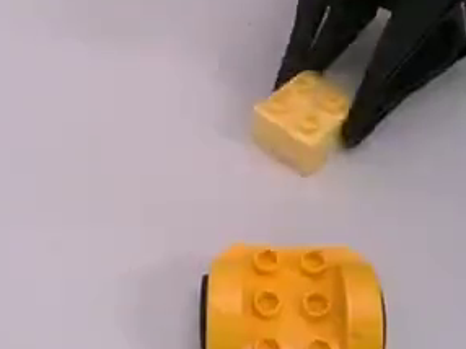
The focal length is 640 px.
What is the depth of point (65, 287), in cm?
23.9
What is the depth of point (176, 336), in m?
0.225
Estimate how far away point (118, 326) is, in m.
0.228
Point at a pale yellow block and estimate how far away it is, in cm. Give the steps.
Position in the image: (298, 118)
Edges: (275, 158), (323, 78)
Span in pixels = √((323 − 275)² + (158 − 78)²) = 93 px
Physical span ≈ 4.2 cm
Depth = focal length × physical span / span in pixels = 640 × 4.2 / 93 = 28.9 cm
